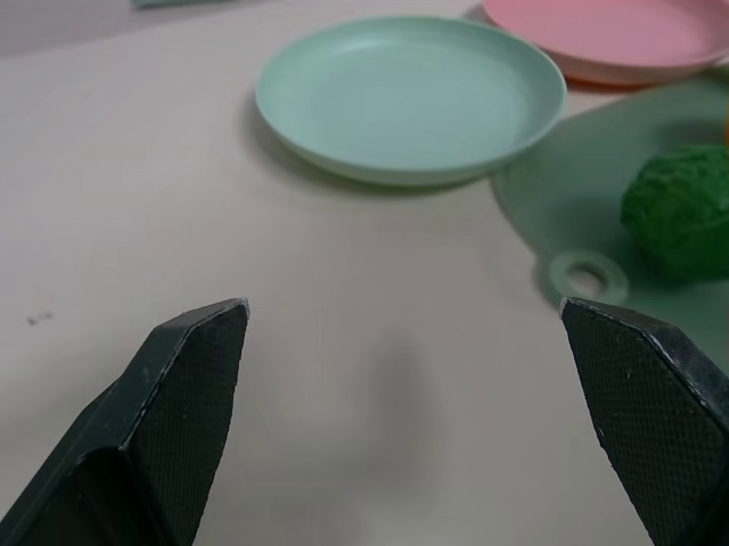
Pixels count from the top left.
[INFO] pixel x=449, y=273 range from camera (centimeters): 21
[INFO] depth reading for pixel x=404, y=85 (centimeters): 32
[INFO] depth order pixel x=685, y=490 vs pixel x=433, y=290 - farther: pixel x=433, y=290
[INFO] pixel x=502, y=236 vs pixel x=624, y=445 nearer camera: pixel x=624, y=445
